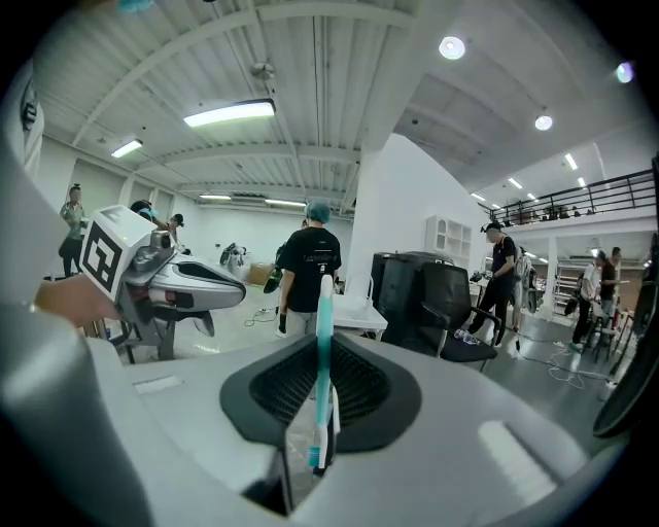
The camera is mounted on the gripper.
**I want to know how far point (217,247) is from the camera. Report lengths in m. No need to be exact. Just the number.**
4.87

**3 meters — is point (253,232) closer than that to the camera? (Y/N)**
N.

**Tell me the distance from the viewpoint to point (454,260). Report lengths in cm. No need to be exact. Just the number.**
243

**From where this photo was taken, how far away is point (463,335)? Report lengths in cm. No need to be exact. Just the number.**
85

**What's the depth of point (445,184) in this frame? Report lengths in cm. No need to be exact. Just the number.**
261

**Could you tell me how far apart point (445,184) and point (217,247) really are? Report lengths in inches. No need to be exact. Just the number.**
268

